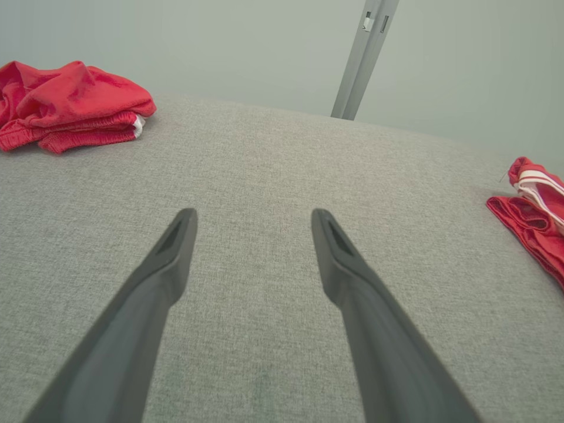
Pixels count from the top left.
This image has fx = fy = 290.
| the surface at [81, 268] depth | 16.6 cm |
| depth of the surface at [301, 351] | 16.6 cm |
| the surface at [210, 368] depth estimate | 14.9 cm |
